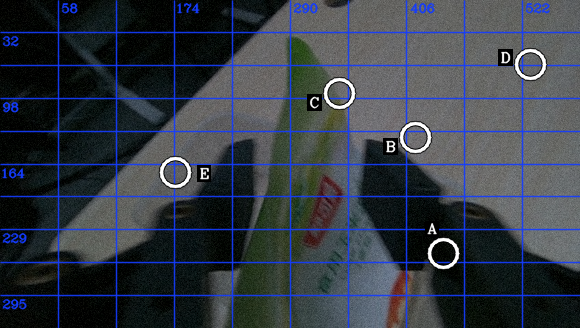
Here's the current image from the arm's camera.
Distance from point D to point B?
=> about 164 mm
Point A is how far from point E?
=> about 246 mm
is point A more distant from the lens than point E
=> no
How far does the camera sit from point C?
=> about 382 mm
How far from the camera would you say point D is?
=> about 338 mm
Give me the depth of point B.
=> about 323 mm
